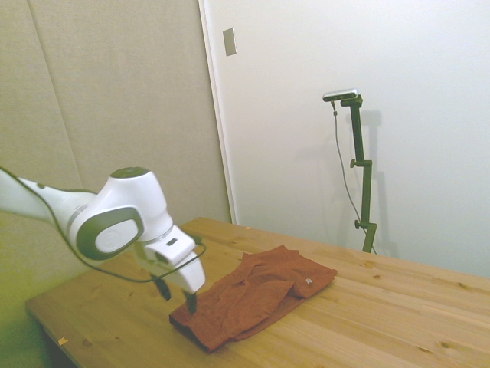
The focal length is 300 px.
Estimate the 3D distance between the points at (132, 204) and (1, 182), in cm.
18.9
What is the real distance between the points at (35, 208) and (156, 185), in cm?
20.6
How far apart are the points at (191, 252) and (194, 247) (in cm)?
1.3
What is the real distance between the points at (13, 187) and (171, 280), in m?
0.329
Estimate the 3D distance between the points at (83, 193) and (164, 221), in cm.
16.9
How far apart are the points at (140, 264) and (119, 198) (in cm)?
23.6
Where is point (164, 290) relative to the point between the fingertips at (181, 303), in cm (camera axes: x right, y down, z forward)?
-4.1, -3.0, 0.6
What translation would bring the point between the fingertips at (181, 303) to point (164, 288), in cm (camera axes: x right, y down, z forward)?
-4.1, -3.4, 0.5
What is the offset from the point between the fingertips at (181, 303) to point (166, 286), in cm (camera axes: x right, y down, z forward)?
-3.7, -3.8, 1.0
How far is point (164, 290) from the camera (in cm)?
71.4
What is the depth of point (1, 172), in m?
0.451
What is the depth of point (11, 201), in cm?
49.1
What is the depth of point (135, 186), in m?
0.533
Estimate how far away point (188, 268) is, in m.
0.580
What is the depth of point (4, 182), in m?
0.461
